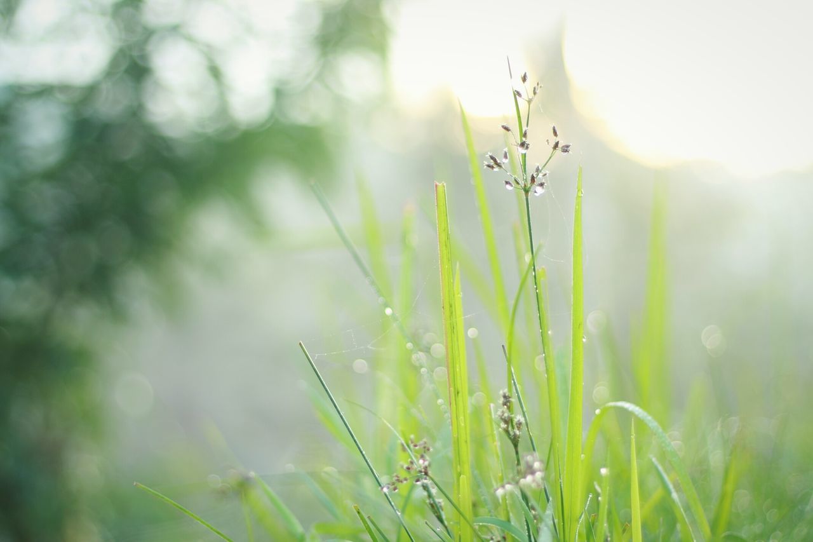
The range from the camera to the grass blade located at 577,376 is 285 millimeters.
